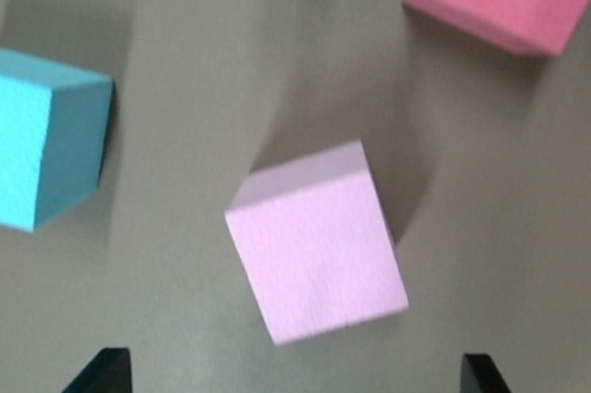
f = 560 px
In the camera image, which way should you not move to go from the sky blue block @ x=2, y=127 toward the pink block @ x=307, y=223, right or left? Left
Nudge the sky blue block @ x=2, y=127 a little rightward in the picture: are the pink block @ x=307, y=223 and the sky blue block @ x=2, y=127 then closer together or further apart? Closer together
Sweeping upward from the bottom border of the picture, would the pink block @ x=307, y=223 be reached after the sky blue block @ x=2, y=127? No
